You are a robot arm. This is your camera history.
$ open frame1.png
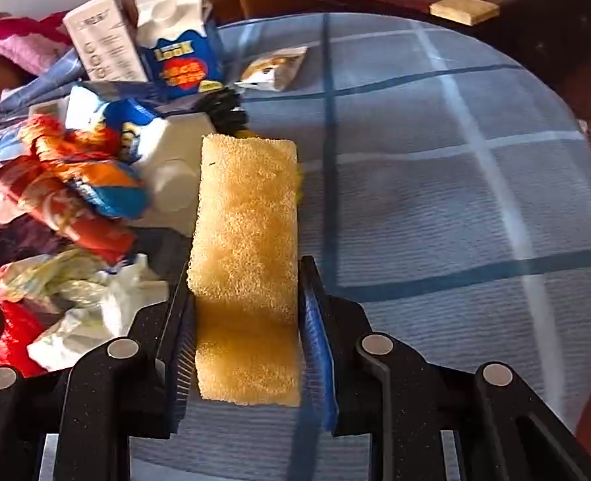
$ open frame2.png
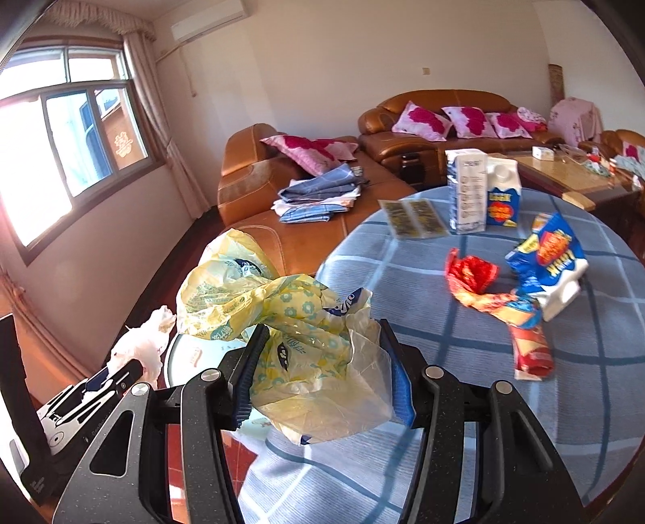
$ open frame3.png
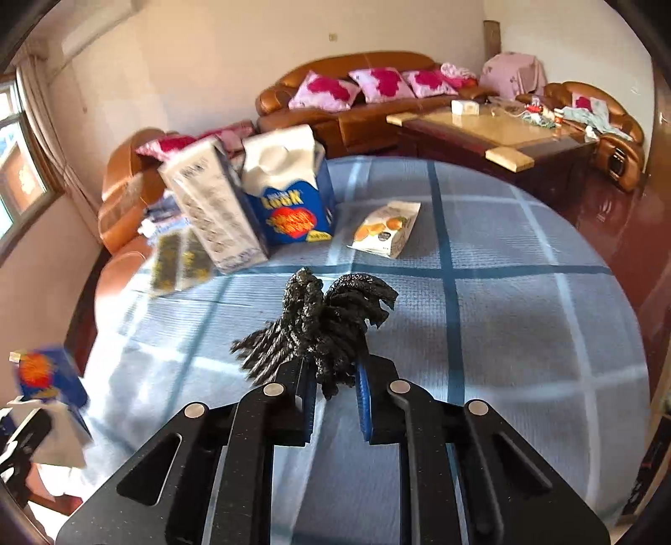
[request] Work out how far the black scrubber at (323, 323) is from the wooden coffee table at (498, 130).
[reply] about 126.2 cm
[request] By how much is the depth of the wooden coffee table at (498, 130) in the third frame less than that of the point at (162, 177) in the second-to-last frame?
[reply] 114.4 cm
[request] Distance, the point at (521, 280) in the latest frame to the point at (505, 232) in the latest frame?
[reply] about 5.9 cm
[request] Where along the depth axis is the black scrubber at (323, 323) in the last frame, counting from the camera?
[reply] about 11.3 cm
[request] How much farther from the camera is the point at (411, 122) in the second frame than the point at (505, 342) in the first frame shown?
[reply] 165.9 cm
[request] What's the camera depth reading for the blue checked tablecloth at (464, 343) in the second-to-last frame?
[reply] about 21.1 cm
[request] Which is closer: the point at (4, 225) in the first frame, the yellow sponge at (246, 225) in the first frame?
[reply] the yellow sponge at (246, 225) in the first frame
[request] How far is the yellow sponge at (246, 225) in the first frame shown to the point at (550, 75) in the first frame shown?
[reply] about 153.1 cm
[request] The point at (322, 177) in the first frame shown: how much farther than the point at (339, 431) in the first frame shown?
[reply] about 19.6 cm
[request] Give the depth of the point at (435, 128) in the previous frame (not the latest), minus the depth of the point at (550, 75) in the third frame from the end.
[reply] 58.6 cm
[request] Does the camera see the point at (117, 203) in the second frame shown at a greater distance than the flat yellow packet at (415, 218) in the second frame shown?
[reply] yep
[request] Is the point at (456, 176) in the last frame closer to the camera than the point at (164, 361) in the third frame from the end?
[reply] nope
